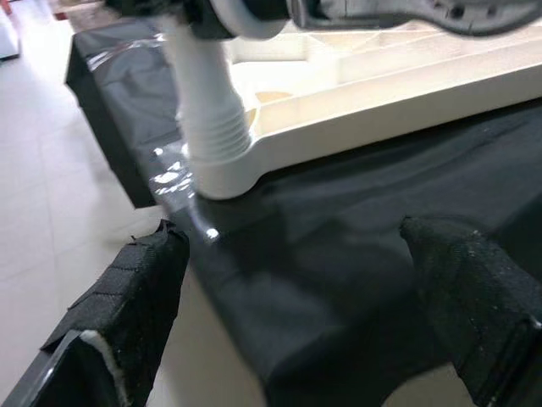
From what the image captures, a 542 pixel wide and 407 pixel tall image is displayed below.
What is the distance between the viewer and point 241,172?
252 millimetres

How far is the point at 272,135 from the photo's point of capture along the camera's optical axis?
10.06 inches

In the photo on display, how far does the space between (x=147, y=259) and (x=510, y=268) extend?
0.07m

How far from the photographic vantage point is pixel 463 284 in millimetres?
75

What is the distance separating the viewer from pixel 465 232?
81mm

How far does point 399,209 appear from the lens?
235 mm

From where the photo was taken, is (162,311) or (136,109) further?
(136,109)

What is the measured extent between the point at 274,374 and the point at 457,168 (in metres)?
0.20

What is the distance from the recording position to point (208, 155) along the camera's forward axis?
0.24 meters

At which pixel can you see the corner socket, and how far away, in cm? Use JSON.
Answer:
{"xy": [215, 165], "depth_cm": 24.5}

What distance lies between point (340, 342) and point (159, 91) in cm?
37.9

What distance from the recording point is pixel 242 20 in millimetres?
183

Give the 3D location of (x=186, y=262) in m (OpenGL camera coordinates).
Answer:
(-0.025, -0.017, -0.099)

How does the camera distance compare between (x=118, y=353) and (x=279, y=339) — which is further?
(x=279, y=339)

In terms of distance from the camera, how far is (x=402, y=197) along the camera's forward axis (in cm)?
24.4

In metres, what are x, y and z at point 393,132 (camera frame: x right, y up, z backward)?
(0.099, 0.058, -0.292)

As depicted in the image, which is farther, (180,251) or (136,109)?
(136,109)

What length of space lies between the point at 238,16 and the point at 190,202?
13.6 centimetres
